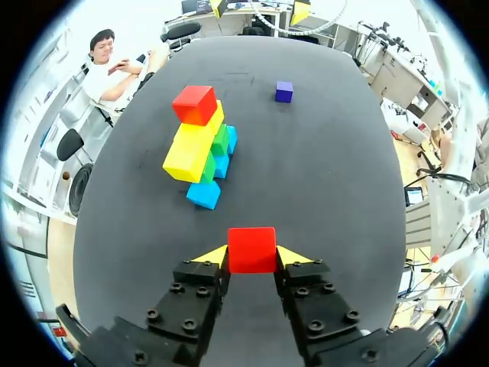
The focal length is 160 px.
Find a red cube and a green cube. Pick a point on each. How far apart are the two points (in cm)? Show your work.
Red cube: pixel (194, 106), depth ≈ 12.0 cm
Green cube: pixel (221, 141), depth ≈ 17.8 cm
Difference in the image plane ≈ 2.2 cm
Depth difference = 17.8 - 12.0 = 5.8 cm
Total distance = sqrt(difference in the image plane^2 + depth difference^2) = sqrt(2.2^2 + 5.8^2) = 6.2 cm
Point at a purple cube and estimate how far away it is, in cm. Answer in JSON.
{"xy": [284, 92], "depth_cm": 25.5}
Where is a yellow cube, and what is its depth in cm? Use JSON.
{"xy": [186, 160], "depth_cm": 13.5}
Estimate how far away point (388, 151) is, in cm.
24.1
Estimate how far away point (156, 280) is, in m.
0.175
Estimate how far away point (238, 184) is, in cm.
22.3
